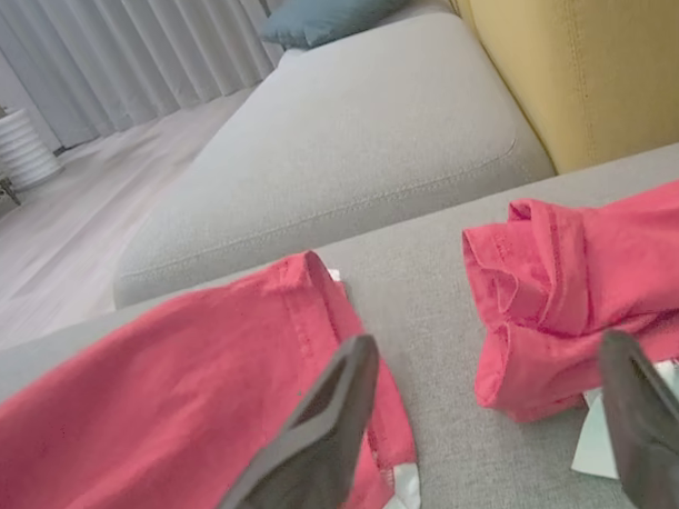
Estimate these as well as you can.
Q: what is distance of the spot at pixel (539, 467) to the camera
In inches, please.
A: ~7.8in
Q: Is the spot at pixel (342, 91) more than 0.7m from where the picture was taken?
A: Yes
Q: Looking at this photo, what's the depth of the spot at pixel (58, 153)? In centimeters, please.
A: ~426.6cm
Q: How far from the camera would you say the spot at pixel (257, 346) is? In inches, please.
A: ~10.7in
